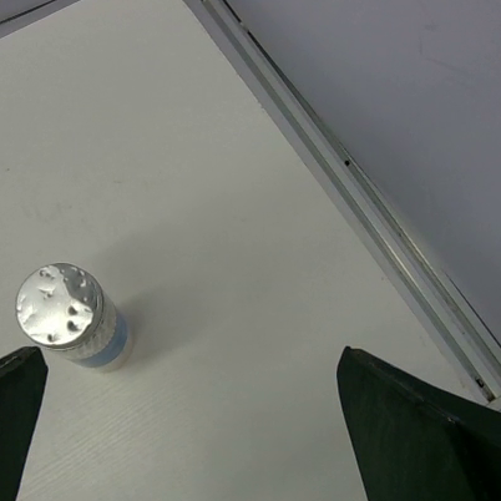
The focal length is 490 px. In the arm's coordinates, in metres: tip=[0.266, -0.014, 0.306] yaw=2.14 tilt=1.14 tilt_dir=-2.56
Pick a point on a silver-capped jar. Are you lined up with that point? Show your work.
Silver-capped jar: at (65, 313)
Going straight down, the gripper lands at: (204, 407)
Offset right in the image ~ -0.088 m
Offset up in the image ~ 0.053 m
Image right, in the arm's axes = (cos(yaw), sin(yaw)) = (cos(2.14), sin(2.14)) = (-0.539, 0.842)
Image up, in the arm's axes = (-sin(yaw), cos(yaw)) = (-0.842, -0.539)
Move = offset right * image right + offset up * image up = -0.088 * (-0.539, 0.842) + 0.053 * (-0.842, -0.539) = (0.003, -0.103) m
New position = tip + move = (0.266, -0.014) + (0.003, -0.103) = (0.269, -0.117) m
Length of the move = sqrt(0.003**2 + (-0.103)**2) = 0.103 m
Lined up (within 0.02 m)? 0.103 >= 0.02, so no
